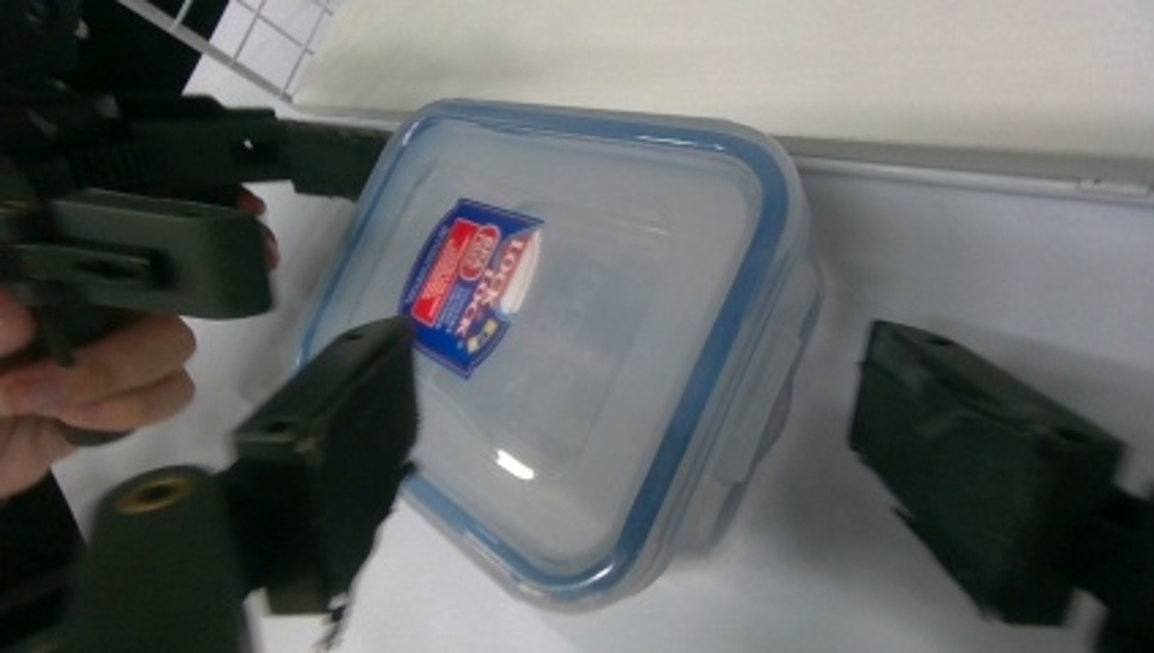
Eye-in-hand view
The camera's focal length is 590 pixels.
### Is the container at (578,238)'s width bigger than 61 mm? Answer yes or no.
Yes

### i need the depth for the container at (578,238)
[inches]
4.7 in or so.

